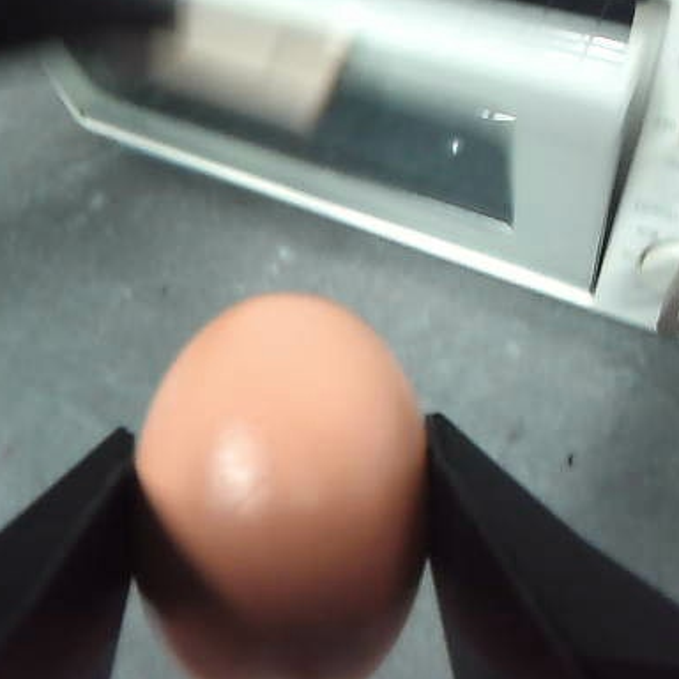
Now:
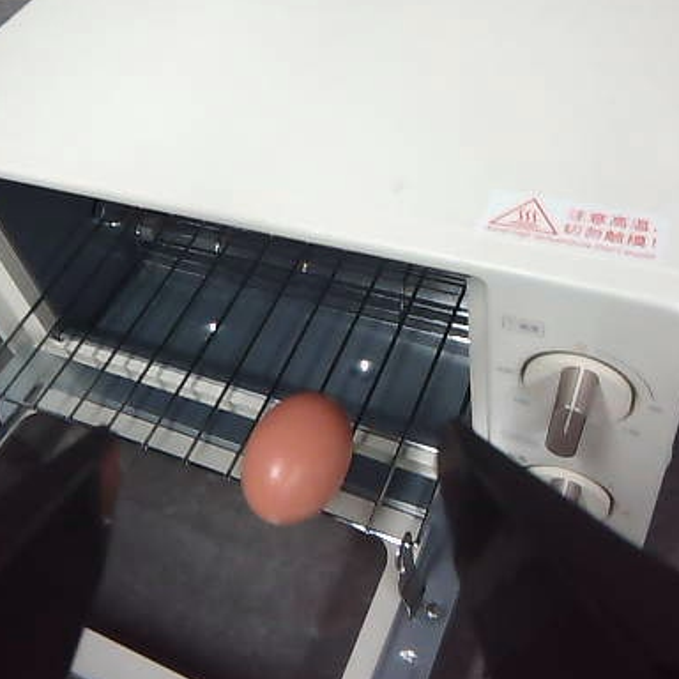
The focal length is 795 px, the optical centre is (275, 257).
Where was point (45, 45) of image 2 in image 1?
out of view
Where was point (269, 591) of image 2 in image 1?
hidden
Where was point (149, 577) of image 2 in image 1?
hidden
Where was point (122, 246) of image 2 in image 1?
hidden
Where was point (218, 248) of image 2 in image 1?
hidden
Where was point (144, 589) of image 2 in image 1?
hidden
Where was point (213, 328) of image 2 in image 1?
hidden
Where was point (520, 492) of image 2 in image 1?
on the gripper
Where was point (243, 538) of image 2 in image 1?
hidden
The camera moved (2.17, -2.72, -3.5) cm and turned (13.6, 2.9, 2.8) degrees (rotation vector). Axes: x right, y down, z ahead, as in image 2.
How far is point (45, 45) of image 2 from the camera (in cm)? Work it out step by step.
In image 1: out of view, so can't triangulate
Estimated depth ≈ 40.6 cm
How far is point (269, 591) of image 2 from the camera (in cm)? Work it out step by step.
In image 1: hidden, so can't triangulate
Estimated depth ≈ 39.7 cm
